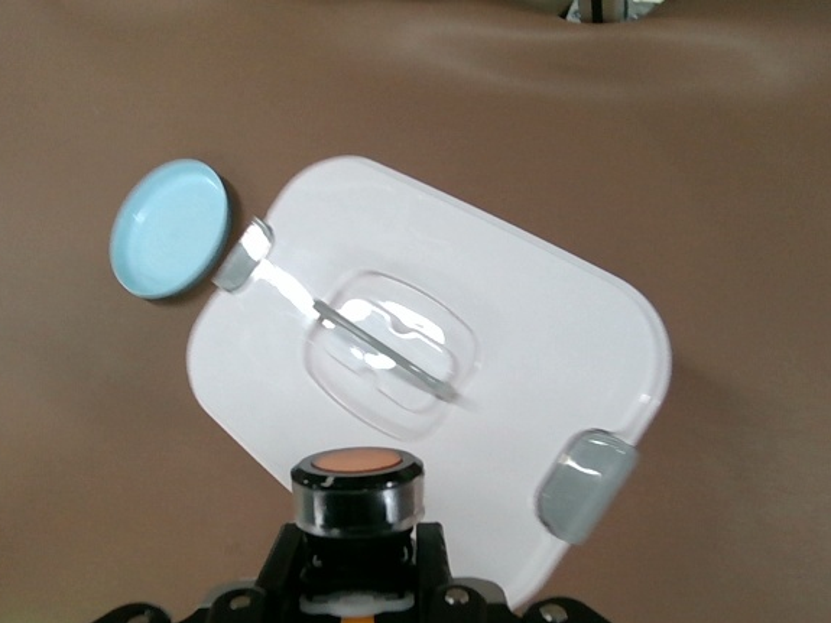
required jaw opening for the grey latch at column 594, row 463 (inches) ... 1.4
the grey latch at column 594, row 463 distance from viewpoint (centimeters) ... 31.8
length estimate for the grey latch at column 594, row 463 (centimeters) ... 6.5
